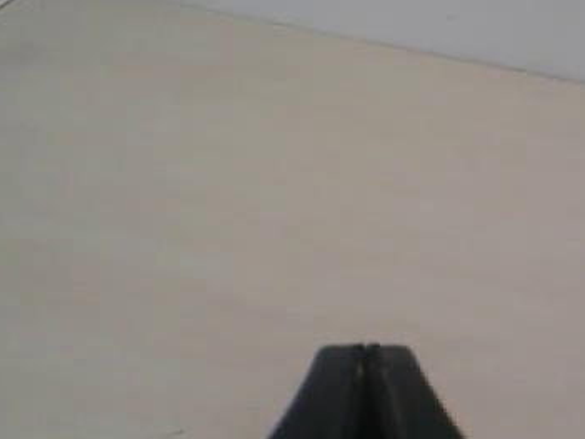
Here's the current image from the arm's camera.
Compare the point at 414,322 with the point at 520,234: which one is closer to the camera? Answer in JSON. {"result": "point at 414,322"}
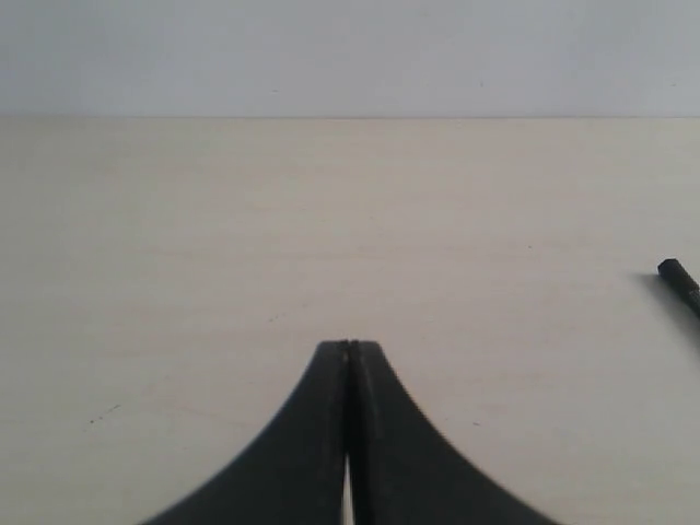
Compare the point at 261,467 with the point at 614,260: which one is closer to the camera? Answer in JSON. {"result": "point at 261,467"}
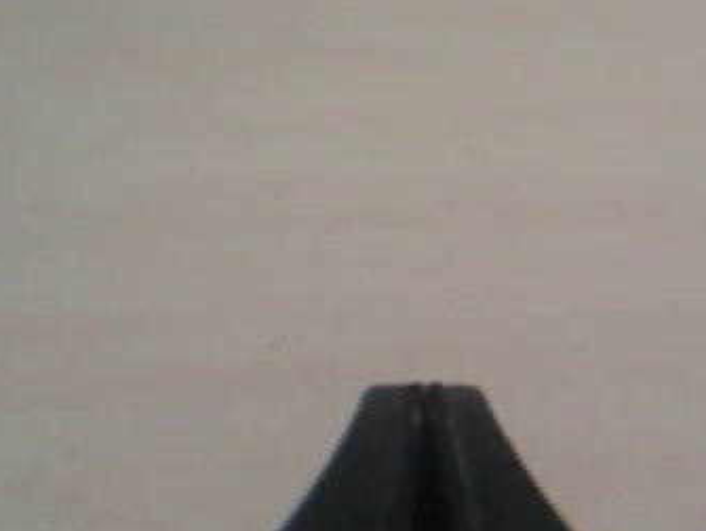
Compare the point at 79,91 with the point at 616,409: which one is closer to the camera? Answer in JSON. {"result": "point at 616,409"}
